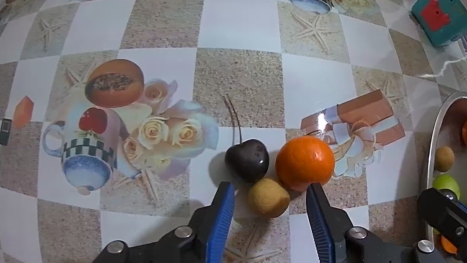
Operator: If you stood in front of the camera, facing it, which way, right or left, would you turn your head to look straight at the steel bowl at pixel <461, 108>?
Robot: left
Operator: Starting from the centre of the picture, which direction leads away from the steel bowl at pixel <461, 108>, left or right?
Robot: left
